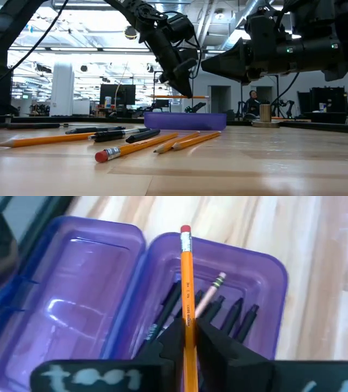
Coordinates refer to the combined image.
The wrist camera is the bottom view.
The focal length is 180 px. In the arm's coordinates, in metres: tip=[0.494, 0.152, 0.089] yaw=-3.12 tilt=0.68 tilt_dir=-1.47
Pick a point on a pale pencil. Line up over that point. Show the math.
Pale pencil: pixel (209, 294)
Spot straight below the gripper: (190, 338)
Error right in the image ≈ 0.021 m
Error up in the image ≈ 0.044 m
Image right, in the arm's axes = (cos(yaw), sin(yaw)) = (cos(-3.12), sin(-3.12)) = (-1.000, -0.022)
Image up, in the arm's axes = (-sin(yaw), cos(yaw)) = (0.022, -1.000)
Move = error right × image right + error up × image up = 0.021 × (-1.000, -0.022) + 0.044 × (0.022, -1.000) = (-0.020, -0.044) m
Target = tip + move = (0.494, 0.152) + (-0.020, -0.044) = (0.474, 0.108) m
Distance to move = √((-0.020)² + (-0.044)²) = 0.048 m
Lined up to begin with (within 0.02 m)? 0.048 ≥ 0.02, so no
